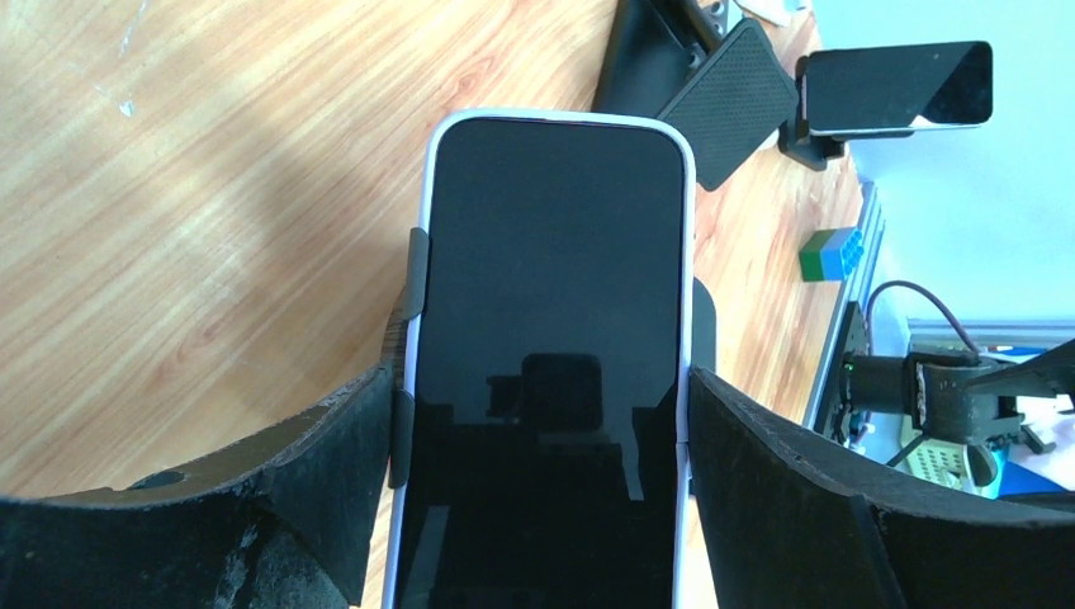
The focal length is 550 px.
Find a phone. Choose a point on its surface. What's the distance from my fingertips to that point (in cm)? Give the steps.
Where the fingertips would meet: pixel (542, 374), depth ~ 14.9 cm
Phone: pixel (539, 504), depth ~ 13.7 cm
Forward = object depth - fingertip depth = 13.7 - 14.9 = -1.2 cm
Right of the fingertips ~ -0.1 cm
Down from the fingertips ~ 3.1 cm
Distance = sqrt(forward**2 + right**2 + down**2) = sqrt((-1.2)**2 + (-0.1)**2 + 3.1**2) = 3.3 cm
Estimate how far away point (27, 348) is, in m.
0.136
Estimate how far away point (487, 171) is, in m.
0.150
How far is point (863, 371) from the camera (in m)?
0.583
